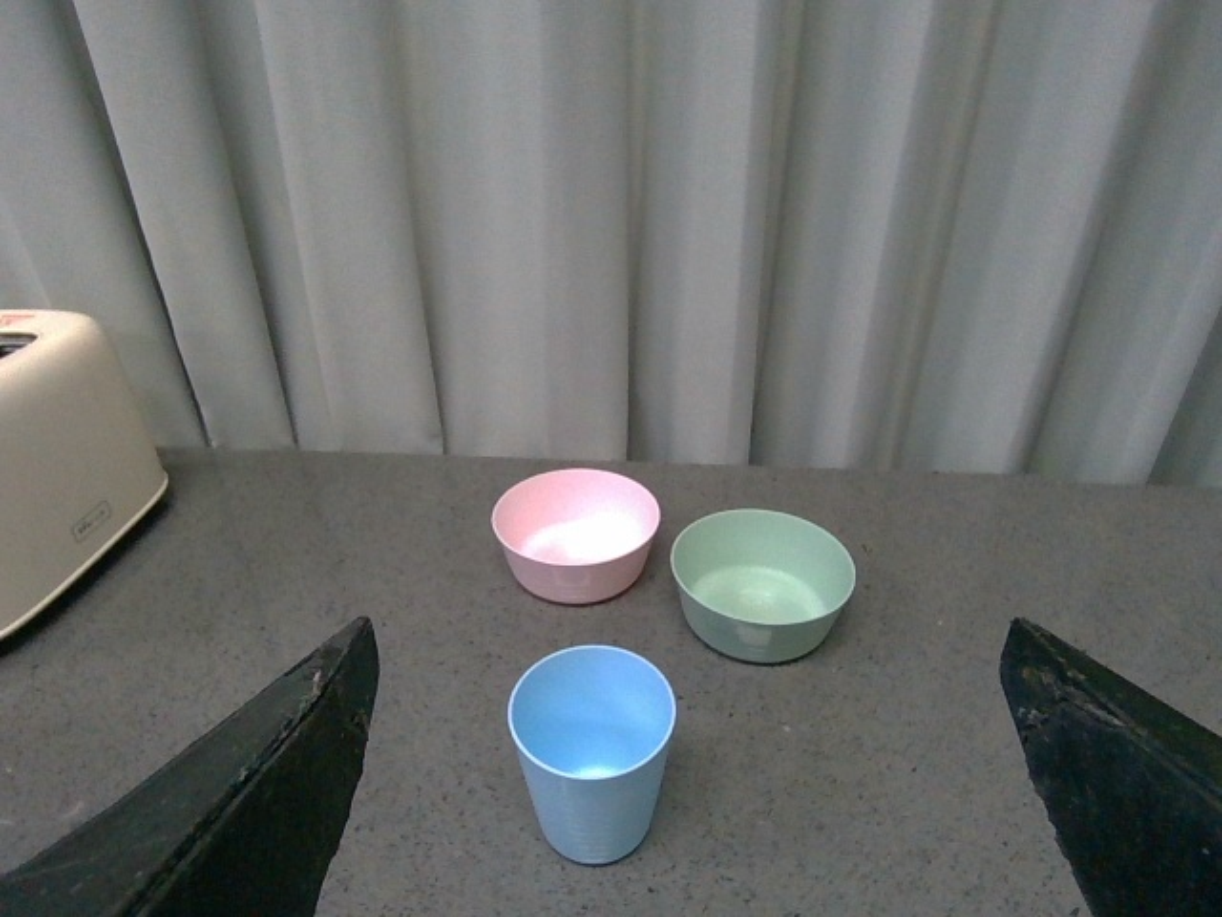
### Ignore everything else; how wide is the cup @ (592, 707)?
My estimate is 7.0 cm.

